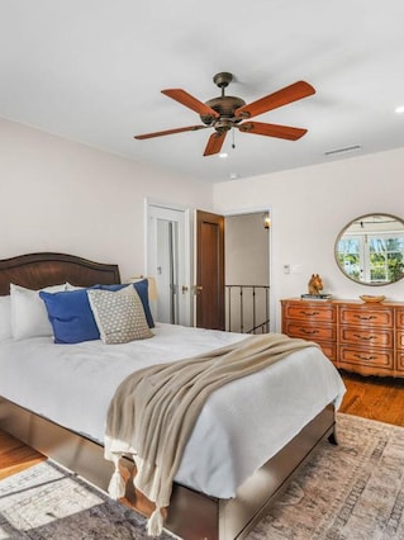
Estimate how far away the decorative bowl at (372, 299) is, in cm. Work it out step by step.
Endpoints: (359, 298), (385, 299)
True size ≈ 28.4 cm
Size in pixels = sqrt((385 - 359)^2 + (299 - 298)^2) = 26 px
Focal length ≈ 390 px
Distance from the camera = focal length * true size / size in pixels = 390 * 28.4 / 26 = 426.0 cm
